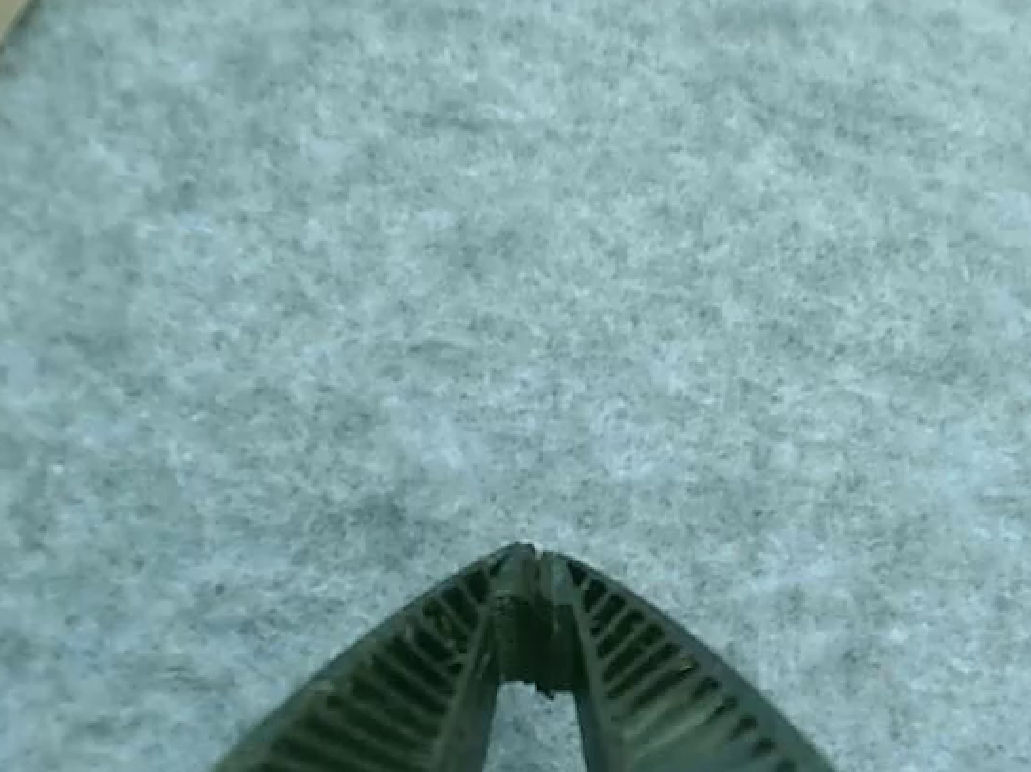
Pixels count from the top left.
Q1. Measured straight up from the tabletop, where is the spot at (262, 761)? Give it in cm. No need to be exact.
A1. 4

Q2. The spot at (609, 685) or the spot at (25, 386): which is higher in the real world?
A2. spot at (609, 685)

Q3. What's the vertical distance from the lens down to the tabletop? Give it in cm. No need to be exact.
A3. 14

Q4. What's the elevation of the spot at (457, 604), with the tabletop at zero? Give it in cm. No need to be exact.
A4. 2

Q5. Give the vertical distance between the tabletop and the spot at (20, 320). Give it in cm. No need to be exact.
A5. 0

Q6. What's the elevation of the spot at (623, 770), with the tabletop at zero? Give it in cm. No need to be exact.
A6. 5

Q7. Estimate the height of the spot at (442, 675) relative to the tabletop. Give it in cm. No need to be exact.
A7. 3

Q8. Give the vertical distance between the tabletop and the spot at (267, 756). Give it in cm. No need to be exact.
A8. 4

